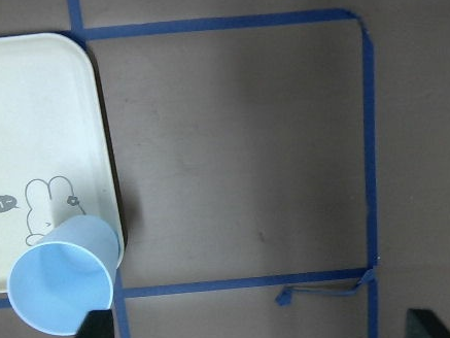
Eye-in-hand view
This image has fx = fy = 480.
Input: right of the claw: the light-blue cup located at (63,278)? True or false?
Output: false
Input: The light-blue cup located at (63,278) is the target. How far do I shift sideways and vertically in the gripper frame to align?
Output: left: 15.5 centimeters, down: 8.3 centimeters
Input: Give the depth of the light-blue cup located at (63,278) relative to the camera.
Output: roughly 41.1 centimeters
